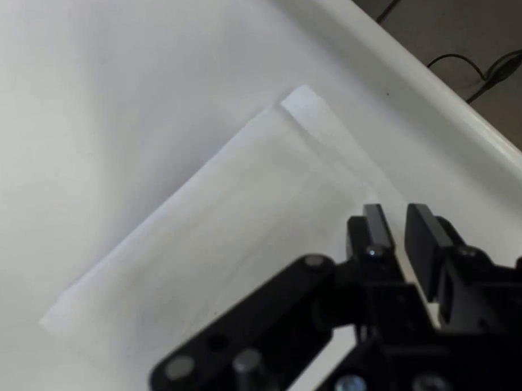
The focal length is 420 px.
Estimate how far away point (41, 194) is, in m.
0.213
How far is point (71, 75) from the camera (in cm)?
21.1
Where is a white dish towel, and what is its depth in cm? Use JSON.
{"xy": [263, 206], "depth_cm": 22.2}
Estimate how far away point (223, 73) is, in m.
0.222
